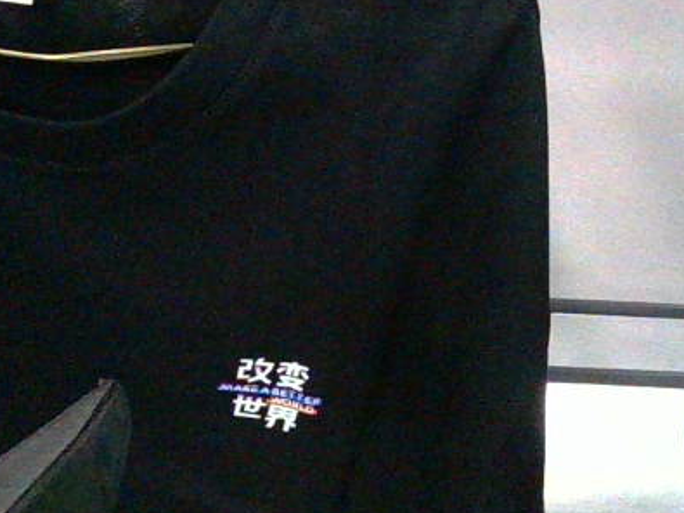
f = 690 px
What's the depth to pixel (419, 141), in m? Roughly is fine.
0.26 meters
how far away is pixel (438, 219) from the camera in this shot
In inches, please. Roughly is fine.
11 inches
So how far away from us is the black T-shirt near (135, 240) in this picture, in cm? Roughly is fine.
28 centimeters
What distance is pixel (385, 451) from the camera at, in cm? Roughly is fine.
35 centimeters
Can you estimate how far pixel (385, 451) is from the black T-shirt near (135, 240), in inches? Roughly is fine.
7 inches
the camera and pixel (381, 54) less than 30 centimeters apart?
Yes
